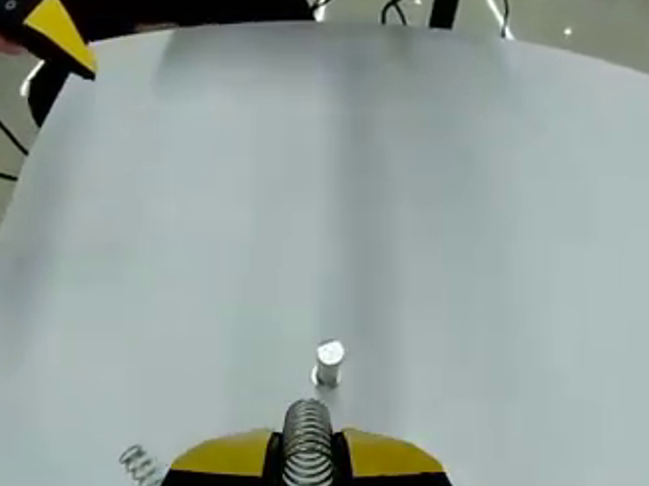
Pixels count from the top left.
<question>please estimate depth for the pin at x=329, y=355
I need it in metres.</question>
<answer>0.177 m.</answer>
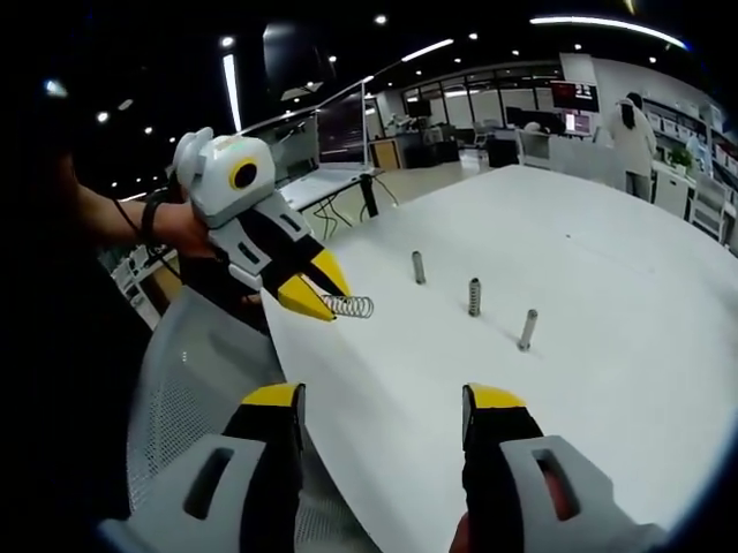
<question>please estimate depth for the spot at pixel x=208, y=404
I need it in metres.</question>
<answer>0.199 m.</answer>
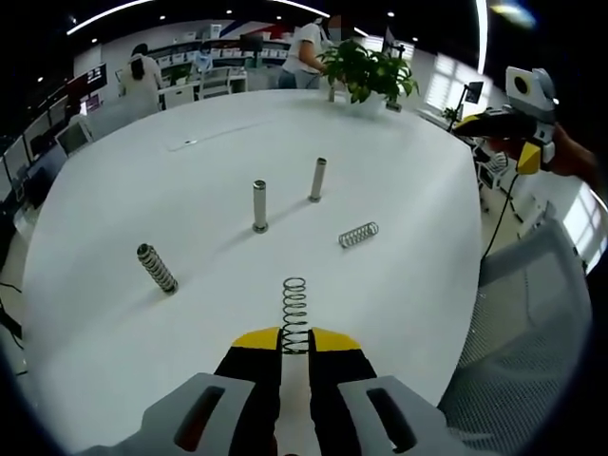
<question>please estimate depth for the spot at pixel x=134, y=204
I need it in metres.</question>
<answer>0.218 m.</answer>
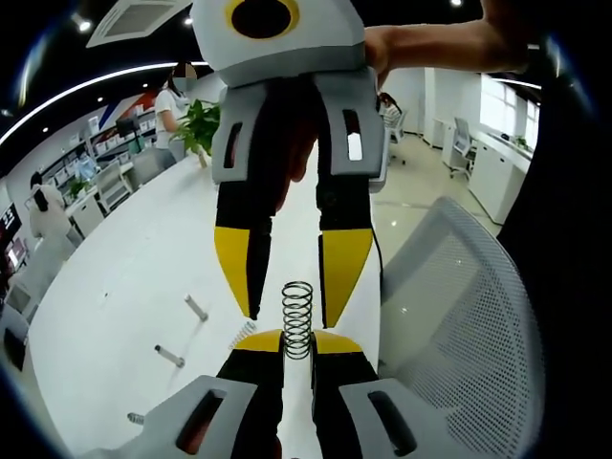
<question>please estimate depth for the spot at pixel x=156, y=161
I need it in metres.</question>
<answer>2.117 m.</answer>
